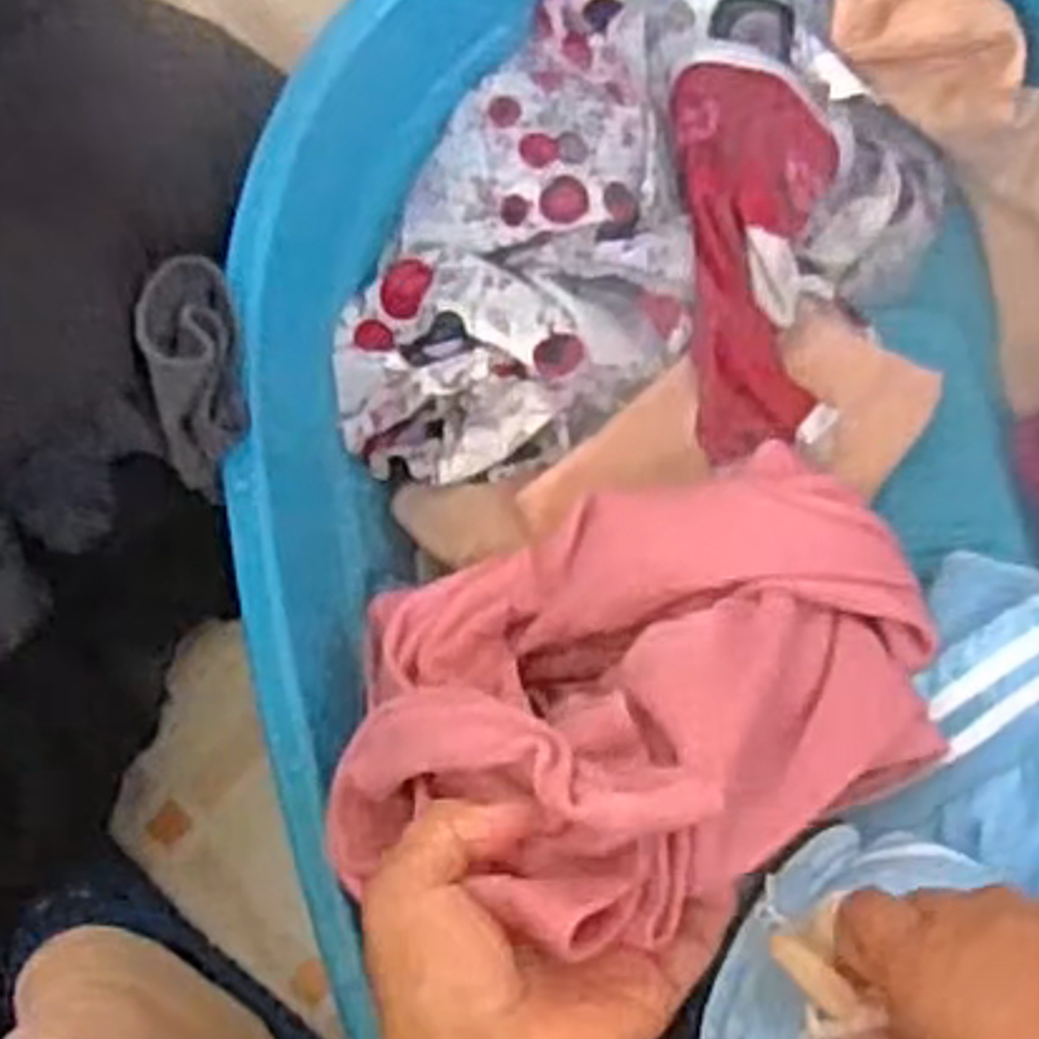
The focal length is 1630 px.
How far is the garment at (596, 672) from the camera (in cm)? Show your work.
Opposite edges: (331, 859), (919, 582)
Physical size ≈ 21.7 cm
Apparent size = √((919 - 331)² + (859 - 582)²) = 650 px
Distance = focal length × physical size / apparent size = 1630 × 21.7 / 650 = 54.4 cm
